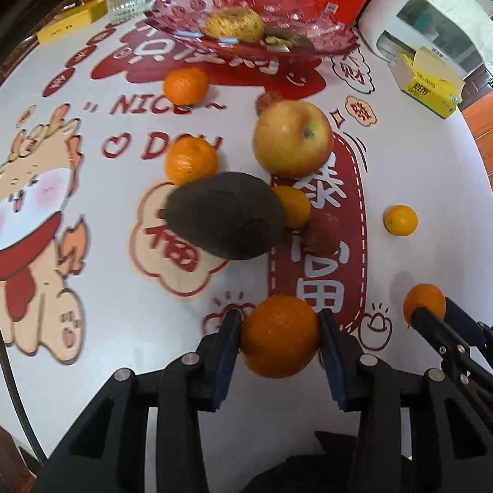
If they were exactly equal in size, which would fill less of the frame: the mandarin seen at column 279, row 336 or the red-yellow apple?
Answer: the red-yellow apple
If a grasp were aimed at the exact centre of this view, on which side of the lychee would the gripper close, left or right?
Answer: left
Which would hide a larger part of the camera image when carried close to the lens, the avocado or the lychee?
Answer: the avocado
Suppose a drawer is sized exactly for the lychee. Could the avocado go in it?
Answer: no
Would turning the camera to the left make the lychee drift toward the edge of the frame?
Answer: yes
